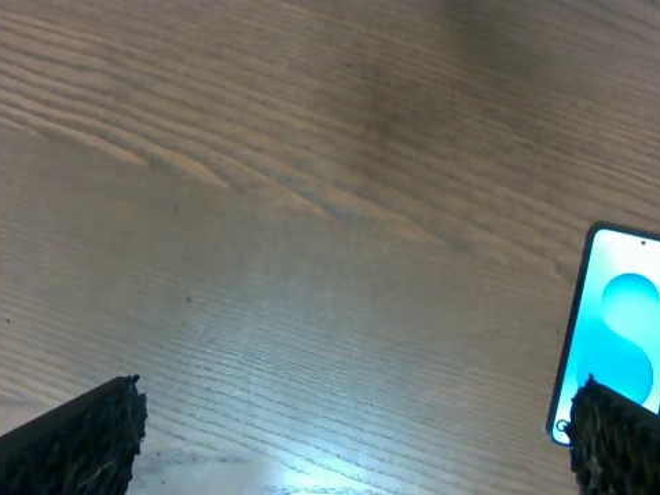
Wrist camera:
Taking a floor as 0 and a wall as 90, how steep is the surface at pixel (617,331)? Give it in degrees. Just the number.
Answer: 2
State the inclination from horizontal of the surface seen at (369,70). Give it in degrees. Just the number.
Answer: 0
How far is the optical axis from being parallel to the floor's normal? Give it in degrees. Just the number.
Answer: 2
